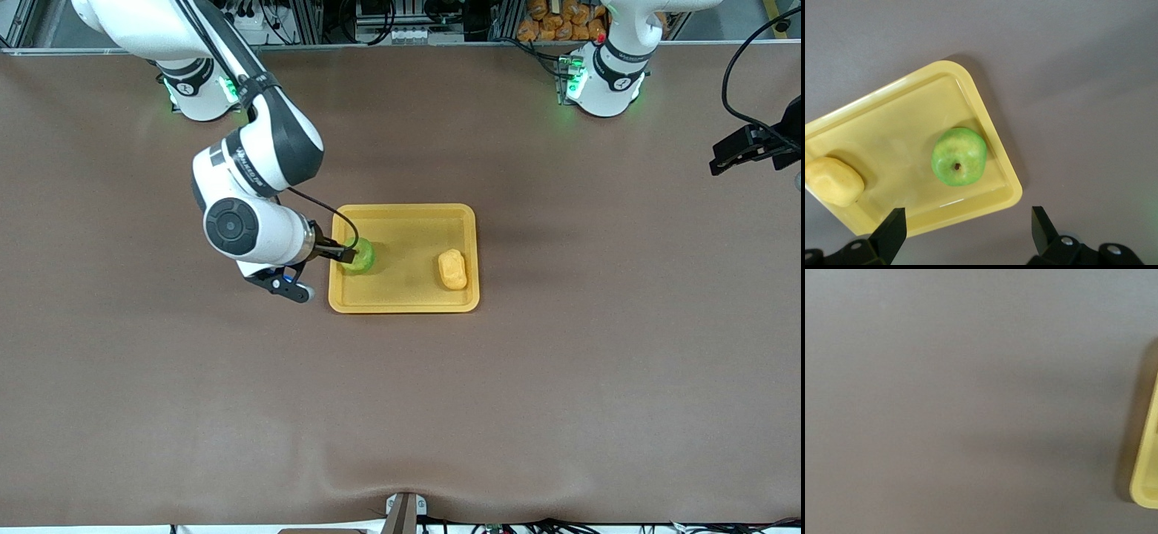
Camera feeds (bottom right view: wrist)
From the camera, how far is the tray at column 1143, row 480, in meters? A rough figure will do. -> Maybe 0.63 m.
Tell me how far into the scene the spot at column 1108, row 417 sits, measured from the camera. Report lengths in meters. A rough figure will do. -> It's about 0.61 m away.
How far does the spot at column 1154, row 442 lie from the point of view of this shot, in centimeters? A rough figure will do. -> That's 63 cm.
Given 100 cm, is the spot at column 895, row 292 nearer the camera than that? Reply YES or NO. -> YES.
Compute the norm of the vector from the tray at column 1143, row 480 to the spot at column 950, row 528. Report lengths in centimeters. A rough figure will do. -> About 30 cm, straight-line.
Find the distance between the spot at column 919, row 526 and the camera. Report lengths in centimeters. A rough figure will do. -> Close to 62 cm.
